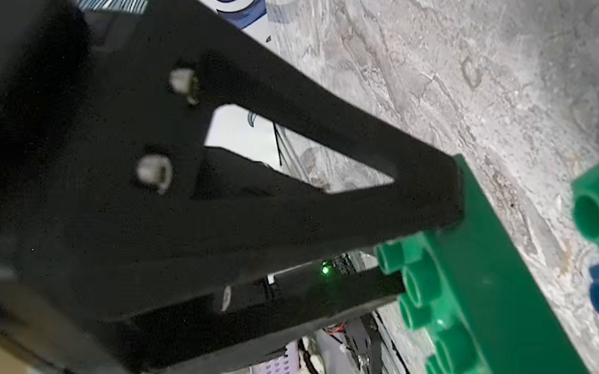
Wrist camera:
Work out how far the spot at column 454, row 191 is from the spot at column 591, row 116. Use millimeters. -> approx. 53 millimeters
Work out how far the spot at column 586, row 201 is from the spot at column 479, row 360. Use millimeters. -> approx. 36 millimeters
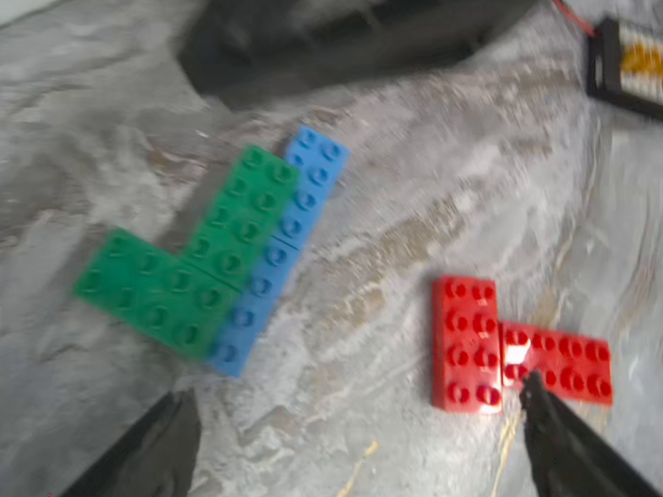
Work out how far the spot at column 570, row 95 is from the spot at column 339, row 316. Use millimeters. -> approx. 240 millimeters
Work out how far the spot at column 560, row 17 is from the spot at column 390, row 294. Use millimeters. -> approx. 269 millimeters
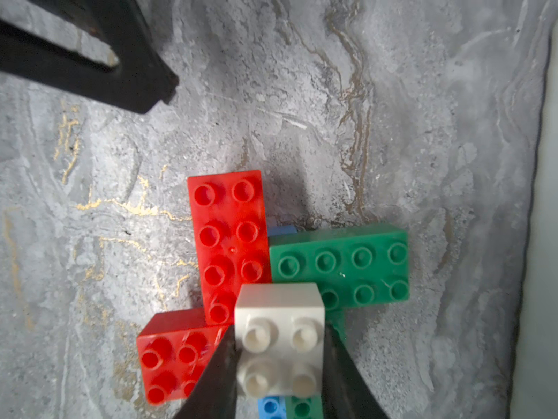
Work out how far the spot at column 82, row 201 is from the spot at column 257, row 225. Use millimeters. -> approx. 104 millimeters
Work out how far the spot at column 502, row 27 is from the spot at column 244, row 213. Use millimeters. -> approx. 179 millimeters
